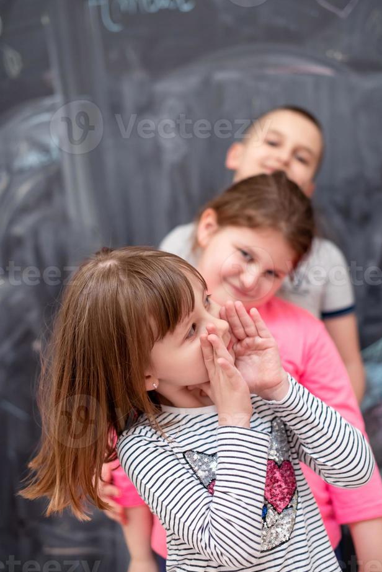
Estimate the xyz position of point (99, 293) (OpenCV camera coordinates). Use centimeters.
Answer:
(-13, 1, 81)

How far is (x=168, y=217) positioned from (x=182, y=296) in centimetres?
88

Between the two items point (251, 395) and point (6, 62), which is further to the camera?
point (6, 62)

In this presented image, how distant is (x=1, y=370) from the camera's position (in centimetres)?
167

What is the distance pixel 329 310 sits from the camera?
1362mm

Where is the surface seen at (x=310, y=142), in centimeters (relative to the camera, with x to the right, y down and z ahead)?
(29, -35, 138)

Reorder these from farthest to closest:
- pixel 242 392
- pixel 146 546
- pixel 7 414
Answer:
pixel 7 414, pixel 146 546, pixel 242 392

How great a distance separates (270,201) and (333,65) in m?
0.69

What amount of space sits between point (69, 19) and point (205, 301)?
1150mm

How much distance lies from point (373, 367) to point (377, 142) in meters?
0.63

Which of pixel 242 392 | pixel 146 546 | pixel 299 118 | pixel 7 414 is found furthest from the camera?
pixel 7 414

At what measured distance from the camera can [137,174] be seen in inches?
64.7

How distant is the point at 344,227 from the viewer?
1.62m

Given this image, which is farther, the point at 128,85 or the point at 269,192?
the point at 128,85

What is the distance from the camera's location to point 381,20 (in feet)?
5.08

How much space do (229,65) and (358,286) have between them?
726mm

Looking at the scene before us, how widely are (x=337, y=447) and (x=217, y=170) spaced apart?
1004 millimetres

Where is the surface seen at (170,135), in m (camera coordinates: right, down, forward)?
(-0.06, -0.43, 1.63)

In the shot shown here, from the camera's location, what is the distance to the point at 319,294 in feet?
4.33

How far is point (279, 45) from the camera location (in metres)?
1.58

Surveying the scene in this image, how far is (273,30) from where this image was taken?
5.16 ft

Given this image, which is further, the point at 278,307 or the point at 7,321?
the point at 7,321

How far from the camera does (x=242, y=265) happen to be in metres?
1.03
